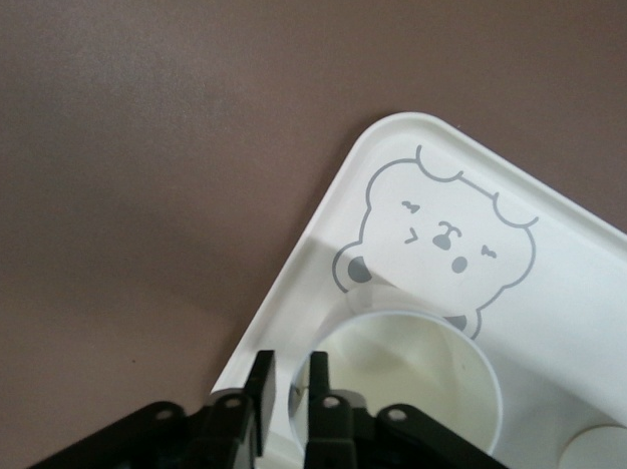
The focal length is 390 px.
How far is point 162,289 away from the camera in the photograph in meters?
0.22

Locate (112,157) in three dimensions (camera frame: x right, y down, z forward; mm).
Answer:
(-111, -43, 216)

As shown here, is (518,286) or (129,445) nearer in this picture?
(129,445)

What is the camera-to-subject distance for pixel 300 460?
23.1 centimetres

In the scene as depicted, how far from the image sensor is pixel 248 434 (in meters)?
0.11

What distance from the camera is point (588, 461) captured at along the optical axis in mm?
216

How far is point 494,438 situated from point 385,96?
167mm

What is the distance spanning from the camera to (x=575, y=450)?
22.4cm

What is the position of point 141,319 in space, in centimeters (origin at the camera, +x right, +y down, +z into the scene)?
(-10.1, 5.0, 22.7)

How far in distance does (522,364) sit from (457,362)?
70 mm

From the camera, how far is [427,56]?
0.21m

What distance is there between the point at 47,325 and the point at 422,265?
0.22 m

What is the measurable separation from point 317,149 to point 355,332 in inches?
4.02

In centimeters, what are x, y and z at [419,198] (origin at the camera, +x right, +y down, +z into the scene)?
(5.8, -1.9, 21.3)

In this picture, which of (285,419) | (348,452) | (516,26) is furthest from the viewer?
(285,419)

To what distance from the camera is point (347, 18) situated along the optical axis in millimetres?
205

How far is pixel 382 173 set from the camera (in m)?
0.21

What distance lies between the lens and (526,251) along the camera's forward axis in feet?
0.71

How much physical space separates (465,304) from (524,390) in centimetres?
6.5

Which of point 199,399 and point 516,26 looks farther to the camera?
point 199,399

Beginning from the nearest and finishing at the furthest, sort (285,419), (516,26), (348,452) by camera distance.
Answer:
(348,452) < (516,26) < (285,419)

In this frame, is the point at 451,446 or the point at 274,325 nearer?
the point at 451,446

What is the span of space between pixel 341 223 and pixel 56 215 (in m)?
0.16
